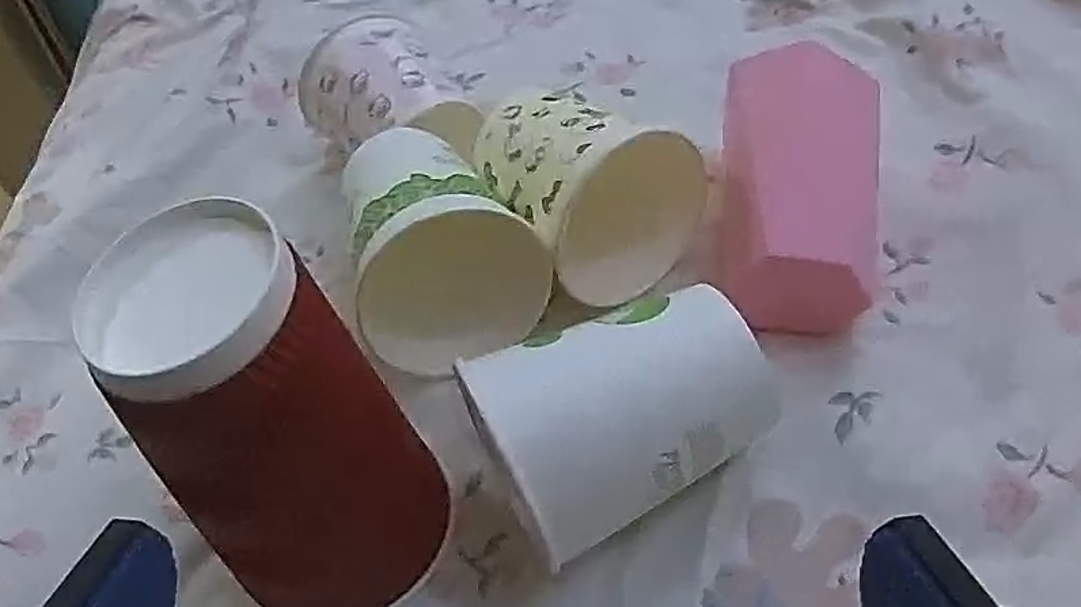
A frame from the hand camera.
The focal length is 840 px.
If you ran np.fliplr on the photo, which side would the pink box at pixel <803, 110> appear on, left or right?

left

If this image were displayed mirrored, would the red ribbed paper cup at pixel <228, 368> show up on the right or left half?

right

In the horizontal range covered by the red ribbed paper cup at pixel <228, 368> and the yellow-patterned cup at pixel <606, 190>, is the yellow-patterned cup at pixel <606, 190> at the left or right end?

right

